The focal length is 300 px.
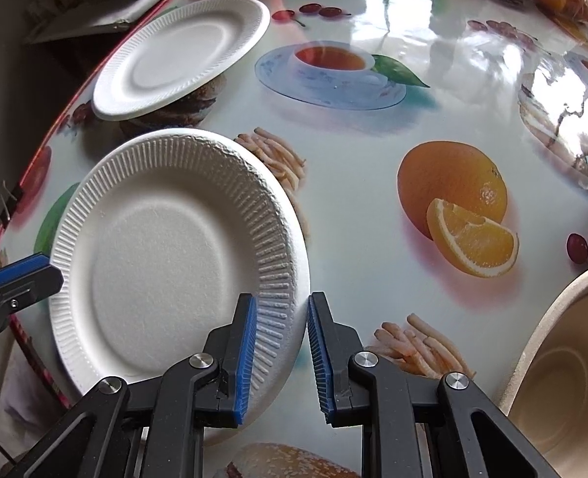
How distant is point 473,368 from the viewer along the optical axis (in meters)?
0.116

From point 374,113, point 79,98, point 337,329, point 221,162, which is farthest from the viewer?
point 79,98

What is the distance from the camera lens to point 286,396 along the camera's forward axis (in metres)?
0.129

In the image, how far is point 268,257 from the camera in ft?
0.431

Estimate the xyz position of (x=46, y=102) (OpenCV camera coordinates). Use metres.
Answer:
(-0.858, -0.468, 0.703)

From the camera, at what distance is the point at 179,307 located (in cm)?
14.4

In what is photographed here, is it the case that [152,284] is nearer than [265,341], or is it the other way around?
[265,341]

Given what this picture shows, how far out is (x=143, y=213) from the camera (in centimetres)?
16.1

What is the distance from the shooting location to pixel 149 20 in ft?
0.873

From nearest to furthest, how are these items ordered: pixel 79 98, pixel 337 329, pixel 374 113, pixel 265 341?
pixel 337 329, pixel 265 341, pixel 374 113, pixel 79 98

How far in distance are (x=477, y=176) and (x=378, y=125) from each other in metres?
0.064

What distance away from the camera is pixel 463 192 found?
5.57 inches

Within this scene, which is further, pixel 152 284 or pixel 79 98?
pixel 79 98

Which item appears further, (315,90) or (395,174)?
(315,90)

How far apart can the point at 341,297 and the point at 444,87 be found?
0.490 ft

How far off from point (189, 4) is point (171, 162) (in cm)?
22.5

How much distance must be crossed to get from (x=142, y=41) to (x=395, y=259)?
0.309 m

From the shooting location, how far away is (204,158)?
5.80 inches

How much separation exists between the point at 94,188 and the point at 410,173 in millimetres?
188

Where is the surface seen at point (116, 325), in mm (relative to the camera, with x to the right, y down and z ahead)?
(-103, 52, 149)

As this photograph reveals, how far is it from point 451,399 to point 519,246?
0.107 meters

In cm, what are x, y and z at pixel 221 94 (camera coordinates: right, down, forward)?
(-5.1, -10.3, 19.3)

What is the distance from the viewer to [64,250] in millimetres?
156
